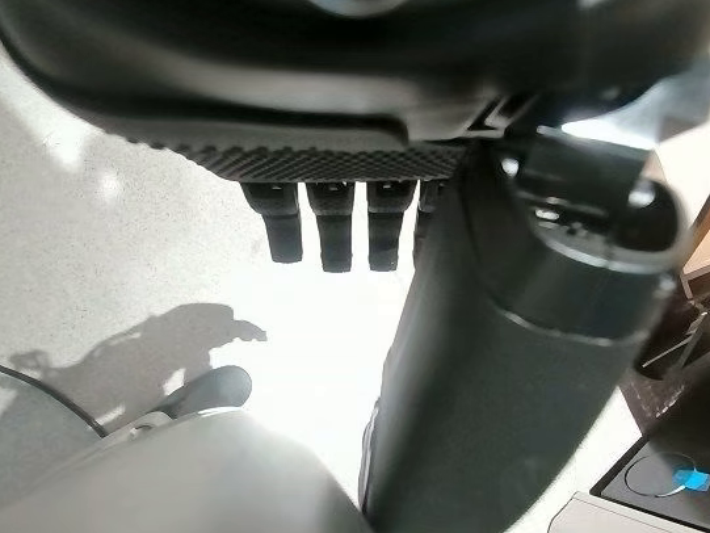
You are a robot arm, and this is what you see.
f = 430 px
Depth of the spot at pixel 99,251 from the viewer (millimetres)?
=> Close to 584 mm.
What is the distance between the camera and the spot at pixel 19,166 (millimetres)?
=> It's 574 mm away.
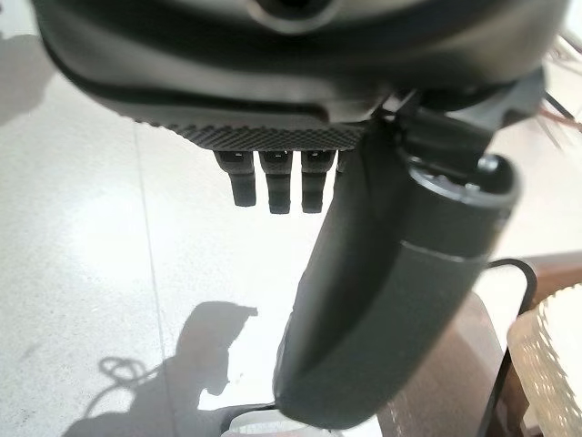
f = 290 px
Depth of the spot at pixel 55,319 from the viewer (millimetres)?
=> Close to 480 mm.
What is the distance between the camera and the spot at pixel 53,150 (millimetres)?
=> It's 632 mm away.
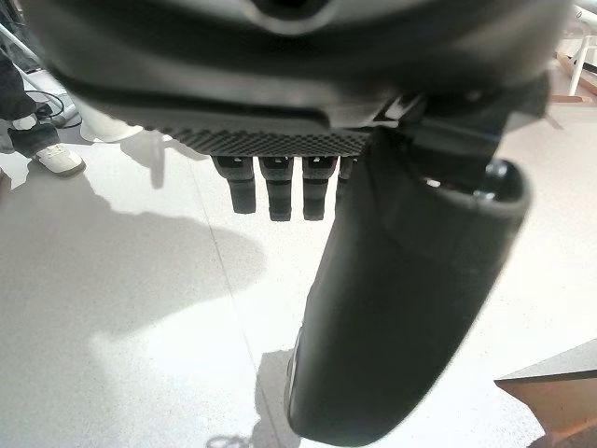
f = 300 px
Depth of the spot at pixel 187,332 from the viewer (millimetres)?
=> Close to 646 mm.
What is the distance between the camera and the spot at pixel 173,288 (millimetres)?
=> It's 715 mm away.
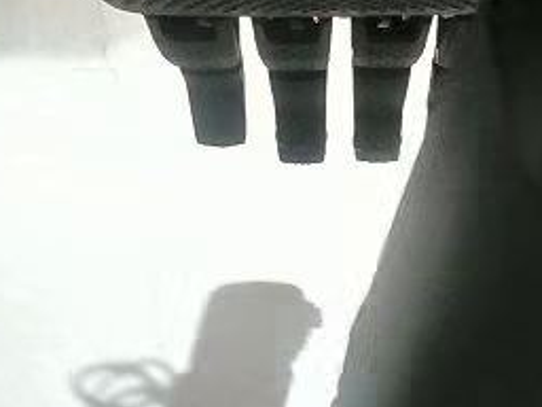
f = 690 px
Depth of the spot at pixel 303,289 from the viewer (millimetres)?
=> Close to 636 mm.
What is the distance between the camera and the spot at pixel 30,374 (millimetres)?
=> It's 623 mm away.
